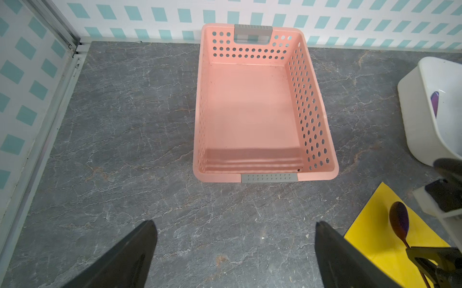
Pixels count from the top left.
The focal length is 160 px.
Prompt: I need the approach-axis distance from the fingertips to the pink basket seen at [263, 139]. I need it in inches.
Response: 9.2 in

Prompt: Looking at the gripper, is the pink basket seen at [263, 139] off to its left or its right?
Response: Right

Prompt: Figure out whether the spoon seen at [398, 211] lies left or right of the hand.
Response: Right

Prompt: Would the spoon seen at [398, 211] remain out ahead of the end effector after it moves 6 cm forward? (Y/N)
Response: Y

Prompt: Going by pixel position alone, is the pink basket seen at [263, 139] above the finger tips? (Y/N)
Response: Y

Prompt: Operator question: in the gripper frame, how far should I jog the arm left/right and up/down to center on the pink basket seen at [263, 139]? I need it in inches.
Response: Right 2.5 in and down 2.4 in

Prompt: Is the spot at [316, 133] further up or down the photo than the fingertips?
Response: Up

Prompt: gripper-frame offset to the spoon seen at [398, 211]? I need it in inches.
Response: Right 10.9 in, down 5.3 in and forward 4.9 in

